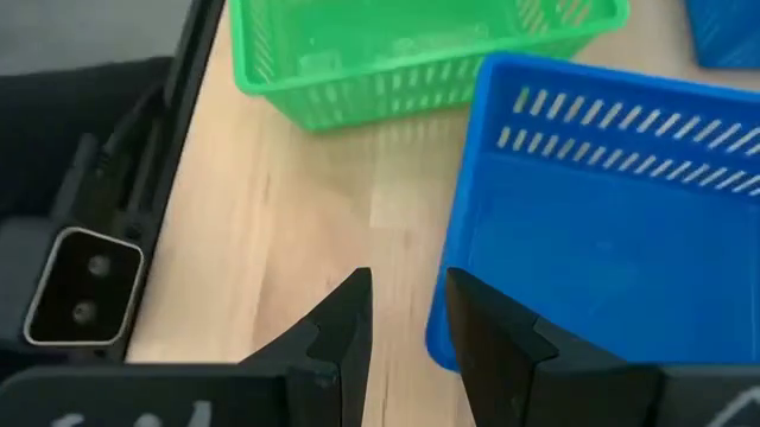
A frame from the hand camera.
Prompt: Which edge of the photo, right or left, is the blue basket at 606,223 nearer to?
A) left B) right
Response: B

Prompt: Would lifting the blue basket at 606,223 straight up in the picture leave it on the left side of the image?
A) no B) yes
Response: A

